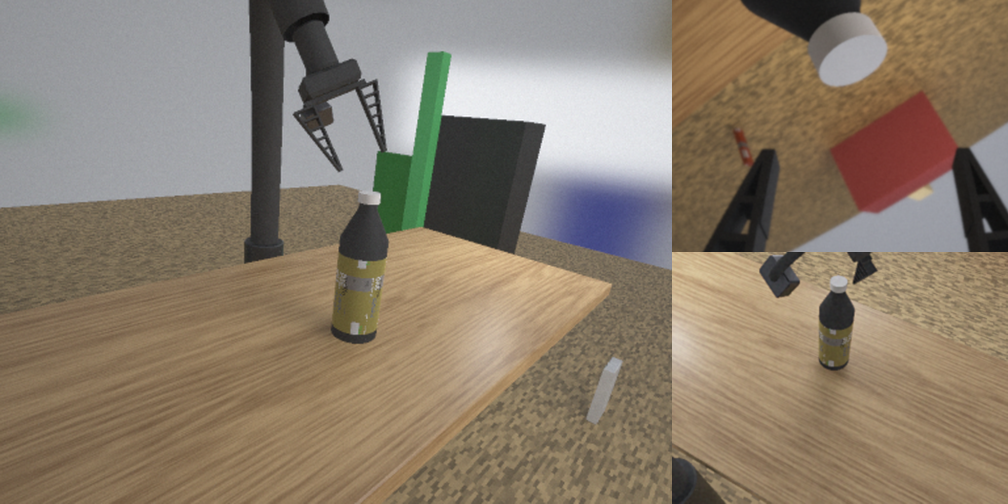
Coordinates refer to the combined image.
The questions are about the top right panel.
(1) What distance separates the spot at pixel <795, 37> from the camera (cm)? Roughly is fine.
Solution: It's roughly 162cm from the lens.
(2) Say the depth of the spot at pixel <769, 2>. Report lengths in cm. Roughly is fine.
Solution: The spot at pixel <769, 2> sits about 16cm away.
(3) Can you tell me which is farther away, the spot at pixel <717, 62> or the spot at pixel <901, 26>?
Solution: That would be the spot at pixel <901, 26>.
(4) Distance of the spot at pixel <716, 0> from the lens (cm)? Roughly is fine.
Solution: 34cm.
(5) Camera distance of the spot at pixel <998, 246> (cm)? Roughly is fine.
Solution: Roughly 10cm from the viewpoint.
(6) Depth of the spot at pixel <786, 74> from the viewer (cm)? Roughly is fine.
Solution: That's 182cm.
